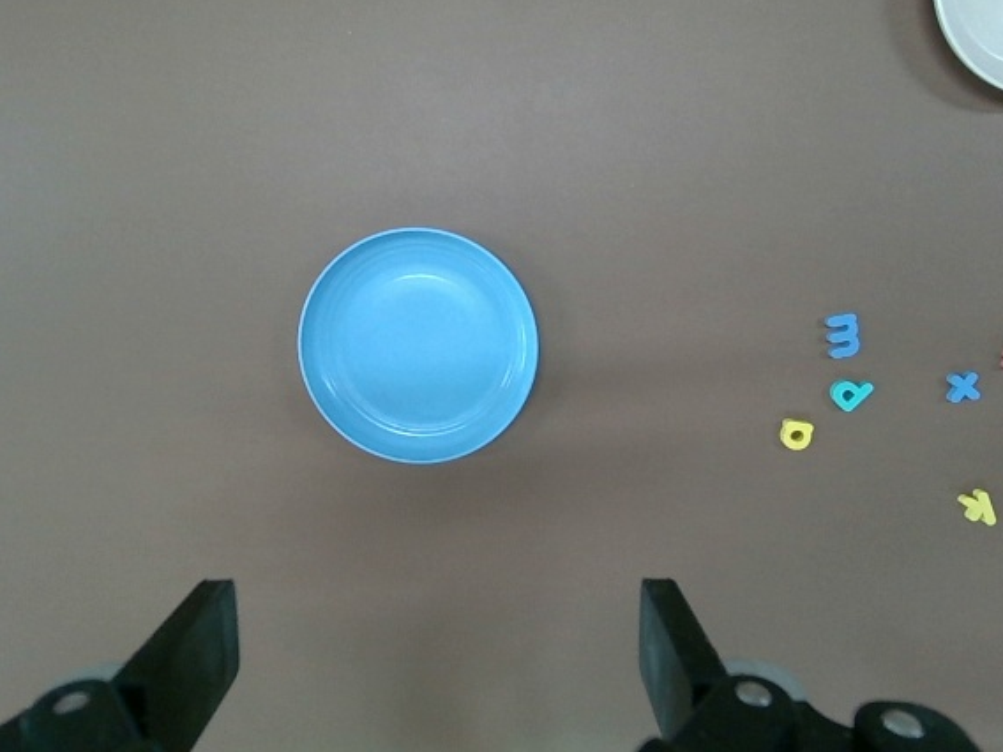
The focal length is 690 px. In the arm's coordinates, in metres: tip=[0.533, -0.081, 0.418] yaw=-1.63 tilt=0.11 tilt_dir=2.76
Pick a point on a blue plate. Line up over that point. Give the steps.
Blue plate: pixel (417, 332)
Spot straight below the gripper: (489, 313)
Gap right in the picture ≈ -0.060 m
Gap up in the picture ≈ -0.015 m
Picture right, in the arm's axes = (cos(yaw), sin(yaw)) = (cos(-1.63), sin(-1.63)) = (-0.059, -0.998)
Picture up, in the arm's axes = (-sin(yaw), cos(yaw)) = (0.998, -0.059)
Move = gap right × picture right + gap up × picture up = -0.060 × (-0.059, -0.998) + (-0.015) × (0.998, -0.059) = (-0.011, 0.061) m
Goal = tip + move = (0.533, -0.081) + (-0.011, 0.061) = (0.522, -0.020) m
Length of the move = √((-0.011)² + 0.061²) = 0.062 m
Lined up to begin with (within 0.02 m)? 0.062 ≥ 0.02, so no
